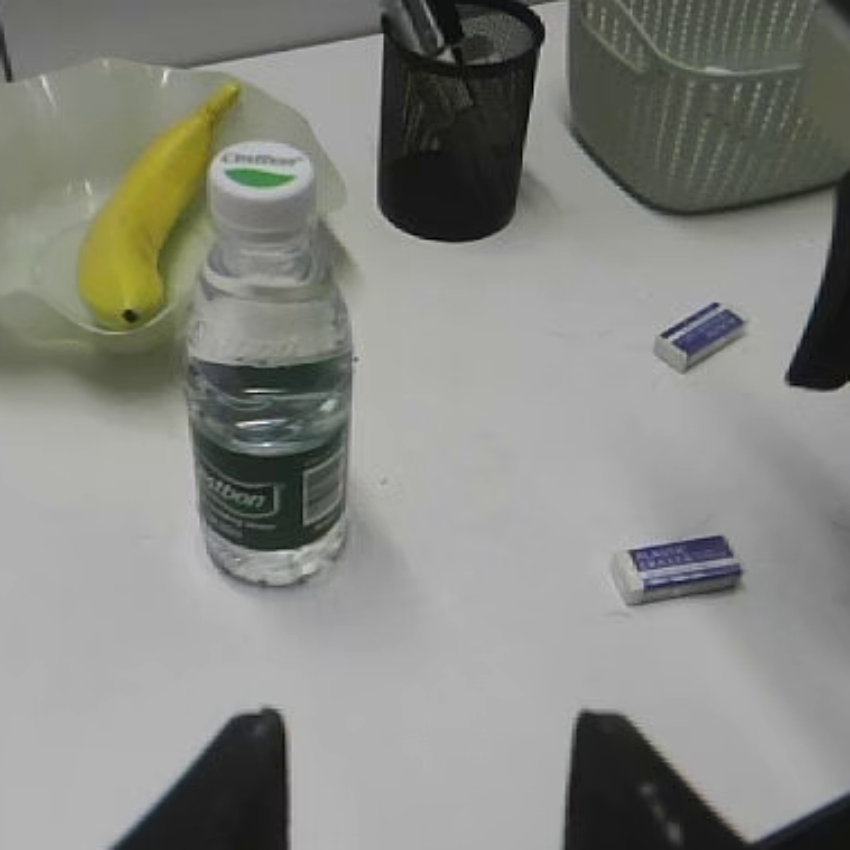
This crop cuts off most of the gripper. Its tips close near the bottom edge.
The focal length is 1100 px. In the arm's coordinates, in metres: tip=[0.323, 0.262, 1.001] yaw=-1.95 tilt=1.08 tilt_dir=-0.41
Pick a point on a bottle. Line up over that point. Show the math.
Bottle: pixel (270, 333)
Spot straight below the gripper: below the image
Error right in the image ≈ -0.039 m
Error up in the image ≈ 0.211 m
Image right, in the arm's axes = (cos(yaw), sin(yaw)) = (cos(-1.95), sin(-1.95)) = (-0.370, -0.929)
Image up, in the arm's axes = (-sin(yaw), cos(yaw)) = (0.929, -0.370)
Move = error right × image right + error up × image up = -0.039 × (-0.370, -0.929) + 0.211 × (0.929, -0.370) = (0.210, -0.042) m
Target = tip + move = (0.323, 0.262) + (0.210, -0.042) = (0.533, 0.220) m
Length of the move = √(0.210² + (-0.042)²) = 0.214 m
Lined up before moving (within 0.02 m)? 0.214 ≥ 0.02, so no
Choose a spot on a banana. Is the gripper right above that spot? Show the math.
Banana: pixel (119, 279)
Spot straight below the gripper: below the image
Error right in the image ≈ -0.111 m
Error up in the image ≈ 0.315 m
Image right, in the arm's axes = (cos(yaw), sin(yaw)) = (cos(-1.95), sin(-1.95)) = (-0.370, -0.929)
Image up, in the arm's axes = (-sin(yaw), cos(yaw)) = (0.929, -0.370)
Move = error right × image right + error up × image up = -0.111 × (-0.370, -0.929) + 0.315 × (0.929, -0.370) = (0.334, -0.013) m
Target = tip + move = (0.323, 0.262) + (0.334, -0.013) = (0.657, 0.249) m
Length of the move = √(0.334² + (-0.013)²) = 0.334 m
Lined up (within 0.02 m)? 0.334 ≥ 0.02, so no
